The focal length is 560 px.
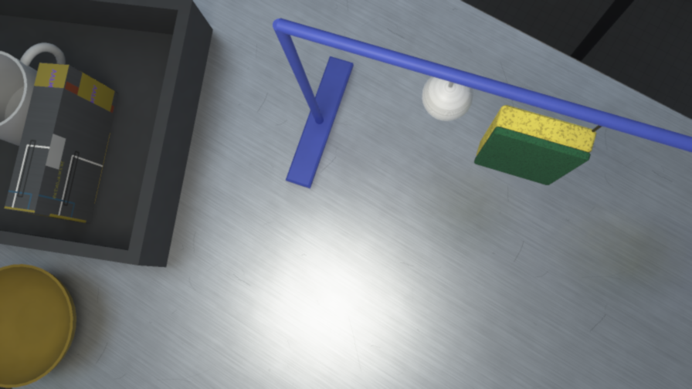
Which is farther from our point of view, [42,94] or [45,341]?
[45,341]

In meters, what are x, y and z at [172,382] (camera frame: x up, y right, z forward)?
(-0.215, -0.198, 0.634)

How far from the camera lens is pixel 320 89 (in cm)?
66.3

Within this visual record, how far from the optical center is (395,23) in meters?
0.681

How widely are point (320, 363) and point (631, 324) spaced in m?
0.344

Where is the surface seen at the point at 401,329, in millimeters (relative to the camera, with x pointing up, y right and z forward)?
(-152, 63, 624)

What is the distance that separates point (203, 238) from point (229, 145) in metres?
0.116

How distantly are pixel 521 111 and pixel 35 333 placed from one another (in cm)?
59.2

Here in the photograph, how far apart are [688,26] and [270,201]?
1.273 meters

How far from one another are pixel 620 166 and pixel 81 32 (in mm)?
678

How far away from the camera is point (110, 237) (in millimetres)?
663

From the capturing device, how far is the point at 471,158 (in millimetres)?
648

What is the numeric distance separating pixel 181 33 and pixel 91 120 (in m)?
0.148

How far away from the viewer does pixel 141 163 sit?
675 millimetres

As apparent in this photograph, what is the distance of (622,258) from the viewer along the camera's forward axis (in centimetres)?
61.8

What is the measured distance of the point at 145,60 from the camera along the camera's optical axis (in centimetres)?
69.5

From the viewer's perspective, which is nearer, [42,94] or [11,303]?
[42,94]

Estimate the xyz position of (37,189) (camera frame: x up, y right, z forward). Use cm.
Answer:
(0.5, -32.3, 58.1)

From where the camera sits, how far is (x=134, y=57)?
0.697 metres

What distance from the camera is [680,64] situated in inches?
54.29
